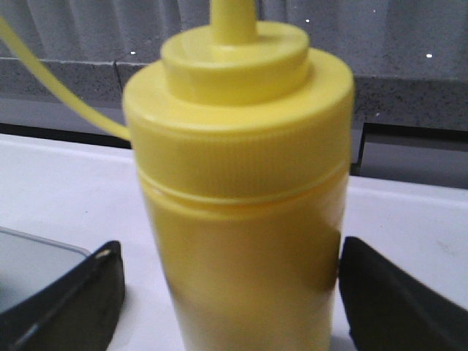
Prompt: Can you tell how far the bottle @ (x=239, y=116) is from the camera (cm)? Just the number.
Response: 7.5

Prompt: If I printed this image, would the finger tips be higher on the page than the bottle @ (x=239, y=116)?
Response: no

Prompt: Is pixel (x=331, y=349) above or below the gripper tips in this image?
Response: below

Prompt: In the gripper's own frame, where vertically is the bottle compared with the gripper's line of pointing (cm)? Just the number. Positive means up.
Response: 5.4

